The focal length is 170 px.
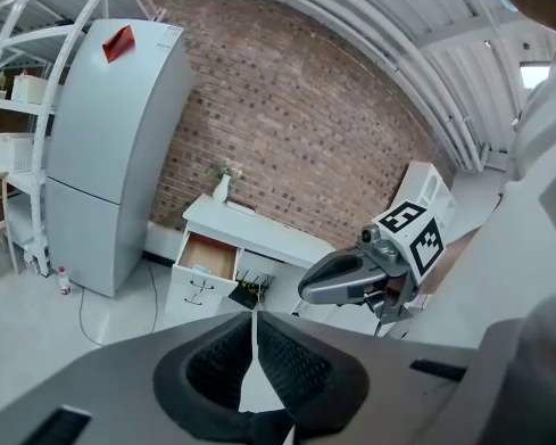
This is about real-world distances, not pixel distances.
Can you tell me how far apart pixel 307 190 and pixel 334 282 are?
5.085 feet

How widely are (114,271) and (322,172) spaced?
190.3 cm

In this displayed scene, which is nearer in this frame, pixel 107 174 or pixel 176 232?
pixel 107 174

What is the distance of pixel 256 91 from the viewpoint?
1268 millimetres

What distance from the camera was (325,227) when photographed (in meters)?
1.898

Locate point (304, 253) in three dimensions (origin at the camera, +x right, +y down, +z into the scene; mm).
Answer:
(192, 222, 1239)

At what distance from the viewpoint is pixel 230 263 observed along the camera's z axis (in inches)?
40.36

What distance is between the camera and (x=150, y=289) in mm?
1149

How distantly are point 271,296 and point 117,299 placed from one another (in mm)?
1357

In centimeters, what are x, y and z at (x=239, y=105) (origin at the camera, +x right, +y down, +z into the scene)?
(-30.4, -99.3, 127.2)

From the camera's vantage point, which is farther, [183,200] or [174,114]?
[183,200]

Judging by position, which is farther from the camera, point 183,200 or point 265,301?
point 265,301

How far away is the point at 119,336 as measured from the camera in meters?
0.682

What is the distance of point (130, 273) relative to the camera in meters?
1.139

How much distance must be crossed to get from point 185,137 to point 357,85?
5.741ft

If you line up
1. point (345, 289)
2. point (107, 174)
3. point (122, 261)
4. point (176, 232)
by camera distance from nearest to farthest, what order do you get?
point (345, 289)
point (107, 174)
point (122, 261)
point (176, 232)

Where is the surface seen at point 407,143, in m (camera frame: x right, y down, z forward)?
(1.651, -0.987, 1.845)

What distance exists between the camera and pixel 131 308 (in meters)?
0.892

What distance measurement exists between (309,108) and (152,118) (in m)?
1.298

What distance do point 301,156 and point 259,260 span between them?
1069 mm

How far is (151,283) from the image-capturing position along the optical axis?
3.966ft

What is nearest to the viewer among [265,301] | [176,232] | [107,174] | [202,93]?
[107,174]

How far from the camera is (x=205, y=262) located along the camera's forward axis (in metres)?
0.975
